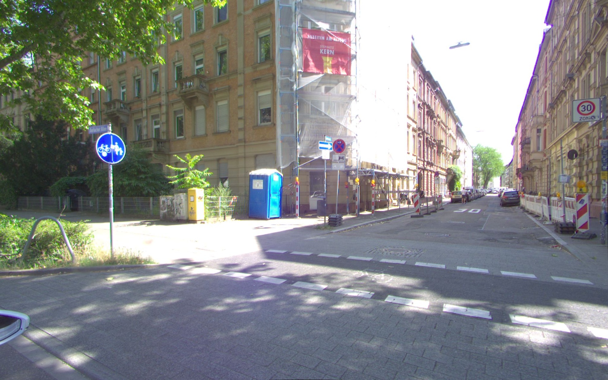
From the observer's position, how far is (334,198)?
60.2 feet

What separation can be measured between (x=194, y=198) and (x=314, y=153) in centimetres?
791

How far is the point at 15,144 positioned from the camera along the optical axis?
22282 mm

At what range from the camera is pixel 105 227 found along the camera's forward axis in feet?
39.2

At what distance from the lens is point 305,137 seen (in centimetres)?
1533

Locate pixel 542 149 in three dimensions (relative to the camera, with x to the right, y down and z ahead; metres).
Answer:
(24.85, -4.60, 32.44)

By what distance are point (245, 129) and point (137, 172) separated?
21.6ft

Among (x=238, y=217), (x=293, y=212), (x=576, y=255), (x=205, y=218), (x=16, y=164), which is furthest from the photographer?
(x=16, y=164)

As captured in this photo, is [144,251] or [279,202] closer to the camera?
[144,251]

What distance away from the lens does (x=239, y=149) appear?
19.5 metres

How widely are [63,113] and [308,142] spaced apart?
1069cm

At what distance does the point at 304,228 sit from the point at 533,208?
1461 cm

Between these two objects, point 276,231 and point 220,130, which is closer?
point 276,231

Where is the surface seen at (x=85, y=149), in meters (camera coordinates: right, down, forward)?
(-17.60, -3.57, 25.01)

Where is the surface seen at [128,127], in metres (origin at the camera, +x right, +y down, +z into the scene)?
(-15.24, -5.69, 26.87)

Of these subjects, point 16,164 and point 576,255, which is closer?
point 576,255

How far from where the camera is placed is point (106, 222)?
13.5 metres

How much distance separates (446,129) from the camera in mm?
54422

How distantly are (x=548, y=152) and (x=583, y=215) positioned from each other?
25.9 m

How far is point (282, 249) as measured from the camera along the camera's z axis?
775 cm

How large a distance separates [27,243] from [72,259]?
0.93 m

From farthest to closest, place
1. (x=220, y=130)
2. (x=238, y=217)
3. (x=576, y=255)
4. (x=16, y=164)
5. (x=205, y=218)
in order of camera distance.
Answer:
(x=16, y=164) → (x=220, y=130) → (x=238, y=217) → (x=205, y=218) → (x=576, y=255)

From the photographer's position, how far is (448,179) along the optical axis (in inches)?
2171
